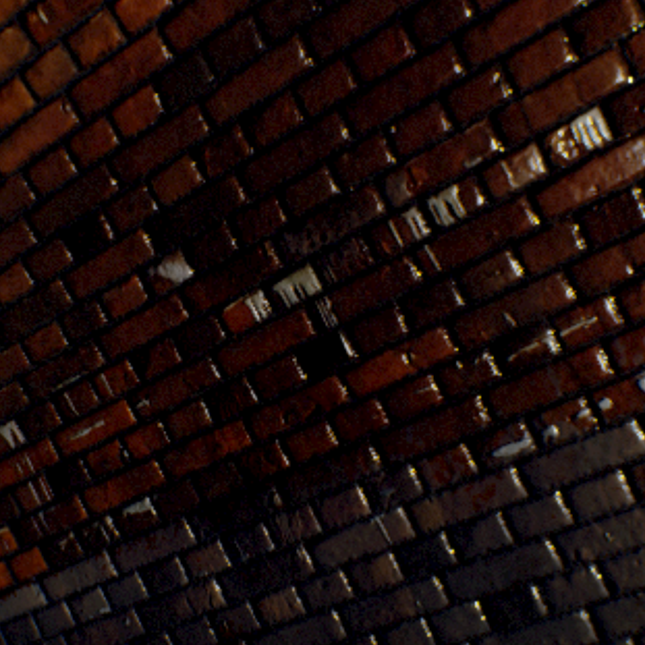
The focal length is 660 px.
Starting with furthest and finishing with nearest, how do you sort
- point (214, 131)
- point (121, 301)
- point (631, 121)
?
point (121, 301) > point (214, 131) > point (631, 121)

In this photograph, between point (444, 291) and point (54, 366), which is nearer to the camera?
point (444, 291)

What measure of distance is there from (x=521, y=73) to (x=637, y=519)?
3.33ft

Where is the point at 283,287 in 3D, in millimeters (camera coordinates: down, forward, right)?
(-82, 1662, -109)

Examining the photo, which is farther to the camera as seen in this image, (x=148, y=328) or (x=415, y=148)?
(x=148, y=328)

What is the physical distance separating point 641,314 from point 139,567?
1.43 metres

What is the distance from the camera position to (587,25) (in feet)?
4.91

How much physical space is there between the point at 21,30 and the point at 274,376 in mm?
1034

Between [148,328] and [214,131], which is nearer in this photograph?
[214,131]

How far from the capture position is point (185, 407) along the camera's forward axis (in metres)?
1.74

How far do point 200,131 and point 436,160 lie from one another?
0.56 metres

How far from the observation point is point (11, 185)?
66.3 inches

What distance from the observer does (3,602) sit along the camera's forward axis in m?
1.90

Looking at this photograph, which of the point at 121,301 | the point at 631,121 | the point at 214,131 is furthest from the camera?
the point at 121,301

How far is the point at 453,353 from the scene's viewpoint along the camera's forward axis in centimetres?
161

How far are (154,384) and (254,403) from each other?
28 centimetres

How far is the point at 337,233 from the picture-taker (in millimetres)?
1626

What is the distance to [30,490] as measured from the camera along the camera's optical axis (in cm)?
185

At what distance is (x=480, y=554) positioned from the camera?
1.63m

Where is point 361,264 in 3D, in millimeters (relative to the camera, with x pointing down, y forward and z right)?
(-133, 1629, 82)

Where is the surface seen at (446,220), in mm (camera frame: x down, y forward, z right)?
(-226, 1587, 271)

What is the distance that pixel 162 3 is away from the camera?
1538mm

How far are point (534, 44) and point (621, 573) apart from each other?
3.89 feet
